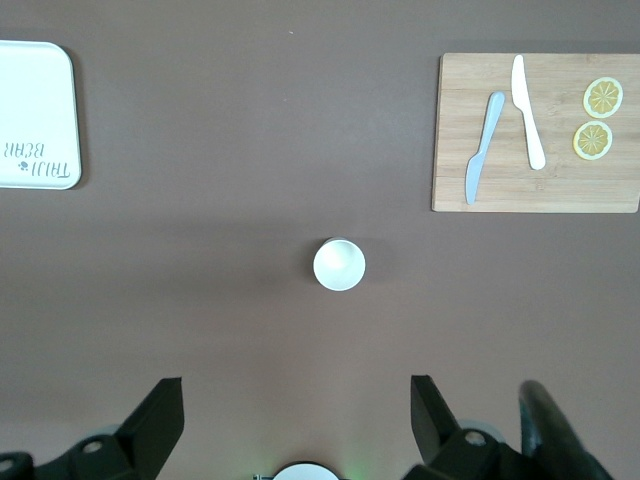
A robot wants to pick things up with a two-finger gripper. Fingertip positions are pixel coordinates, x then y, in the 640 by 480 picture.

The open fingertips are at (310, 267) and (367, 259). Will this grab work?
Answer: Yes

